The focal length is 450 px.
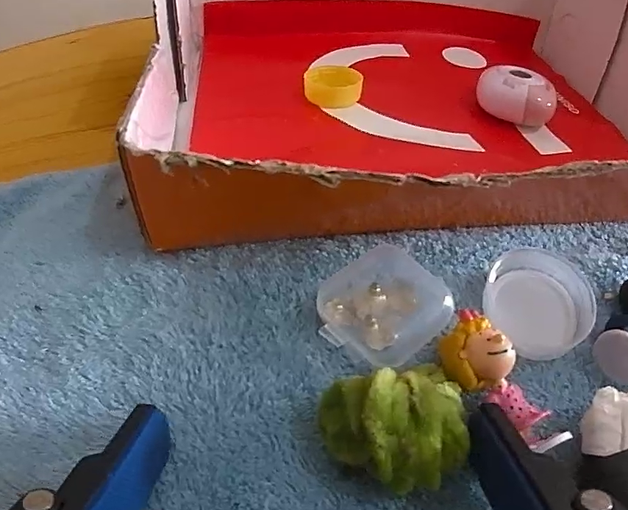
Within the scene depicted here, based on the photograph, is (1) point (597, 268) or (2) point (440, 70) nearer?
(1) point (597, 268)

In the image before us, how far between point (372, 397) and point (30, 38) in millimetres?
1391

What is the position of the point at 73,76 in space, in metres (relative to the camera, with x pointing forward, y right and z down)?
(0.274, -0.173, -0.132)

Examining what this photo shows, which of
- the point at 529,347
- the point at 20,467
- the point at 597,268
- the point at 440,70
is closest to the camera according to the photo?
the point at 20,467

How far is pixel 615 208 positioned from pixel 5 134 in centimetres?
33.5

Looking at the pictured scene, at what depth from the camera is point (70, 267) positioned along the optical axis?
0.492 feet

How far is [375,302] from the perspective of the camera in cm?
14.2

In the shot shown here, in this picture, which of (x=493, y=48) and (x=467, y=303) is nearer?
(x=467, y=303)

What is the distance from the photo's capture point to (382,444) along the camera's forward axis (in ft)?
0.31

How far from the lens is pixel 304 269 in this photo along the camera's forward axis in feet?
0.50

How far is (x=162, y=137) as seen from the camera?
0.17 m

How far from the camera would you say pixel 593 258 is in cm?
16.0

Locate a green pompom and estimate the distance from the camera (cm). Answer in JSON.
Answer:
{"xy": [395, 431], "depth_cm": 9.6}

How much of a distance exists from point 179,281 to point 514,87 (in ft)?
0.63

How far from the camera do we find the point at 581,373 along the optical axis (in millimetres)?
129

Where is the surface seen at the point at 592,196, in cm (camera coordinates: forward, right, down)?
(15.7, 11.2, -2.6)

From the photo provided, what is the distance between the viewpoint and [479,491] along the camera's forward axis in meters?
0.10

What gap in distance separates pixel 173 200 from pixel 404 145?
11.2 cm
